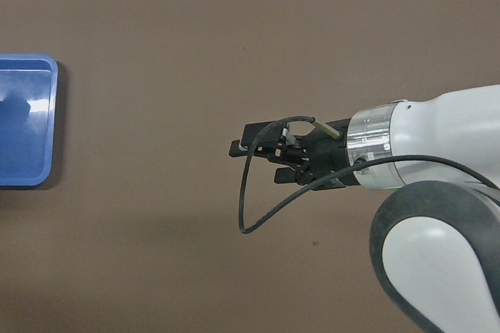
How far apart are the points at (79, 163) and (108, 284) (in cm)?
25.1
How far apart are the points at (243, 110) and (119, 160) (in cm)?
27.9
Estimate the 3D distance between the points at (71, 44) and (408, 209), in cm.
80.2
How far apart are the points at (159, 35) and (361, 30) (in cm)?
44.2
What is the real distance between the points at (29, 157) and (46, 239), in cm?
16.9
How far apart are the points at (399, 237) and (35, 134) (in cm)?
78.0
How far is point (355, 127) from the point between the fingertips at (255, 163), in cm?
18.3
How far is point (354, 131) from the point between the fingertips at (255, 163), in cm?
18.4
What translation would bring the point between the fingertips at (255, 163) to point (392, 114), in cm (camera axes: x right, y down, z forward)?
13.1, -6.4, -16.3
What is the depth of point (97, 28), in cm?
90.8
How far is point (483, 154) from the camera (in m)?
0.35
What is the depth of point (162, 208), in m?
0.85
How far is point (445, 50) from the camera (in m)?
0.91
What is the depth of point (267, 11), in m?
0.92
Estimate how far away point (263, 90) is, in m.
0.89
